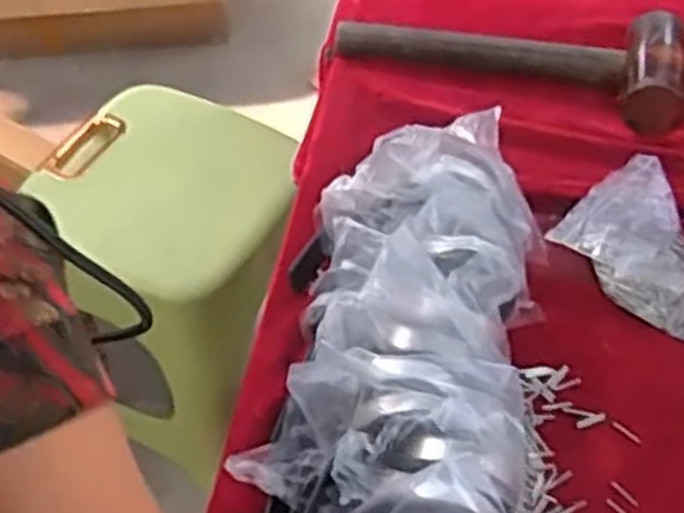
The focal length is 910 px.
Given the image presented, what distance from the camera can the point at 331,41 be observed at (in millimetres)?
811

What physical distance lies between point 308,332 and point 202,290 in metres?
0.439

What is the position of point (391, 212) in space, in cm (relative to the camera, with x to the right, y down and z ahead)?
(3.3, -2.9, 61.1)

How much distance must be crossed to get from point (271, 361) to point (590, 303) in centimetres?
22.7

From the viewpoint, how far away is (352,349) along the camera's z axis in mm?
513

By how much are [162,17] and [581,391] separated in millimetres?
1447

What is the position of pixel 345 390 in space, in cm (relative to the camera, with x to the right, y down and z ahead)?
(0.2, 7.4, 50.0)

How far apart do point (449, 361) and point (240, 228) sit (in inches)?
23.29

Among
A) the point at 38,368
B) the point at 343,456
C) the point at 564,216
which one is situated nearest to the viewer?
the point at 38,368

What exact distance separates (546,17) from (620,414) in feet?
1.395

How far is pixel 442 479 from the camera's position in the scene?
450mm

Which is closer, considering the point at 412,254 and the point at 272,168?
the point at 412,254

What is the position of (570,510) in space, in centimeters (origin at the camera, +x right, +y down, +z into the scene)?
(13.6, 15.1, 53.2)

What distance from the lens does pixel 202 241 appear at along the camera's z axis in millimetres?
1062

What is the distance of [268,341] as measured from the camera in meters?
0.599

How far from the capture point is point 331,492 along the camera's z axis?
0.512 m

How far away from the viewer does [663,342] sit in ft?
2.011

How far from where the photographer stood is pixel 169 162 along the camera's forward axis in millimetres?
1120

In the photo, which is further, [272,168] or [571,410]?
[272,168]

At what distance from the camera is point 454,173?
60.2 centimetres

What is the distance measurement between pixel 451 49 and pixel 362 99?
0.299ft

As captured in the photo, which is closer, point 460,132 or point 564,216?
point 460,132

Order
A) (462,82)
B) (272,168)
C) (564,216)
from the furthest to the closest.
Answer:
(272,168), (462,82), (564,216)
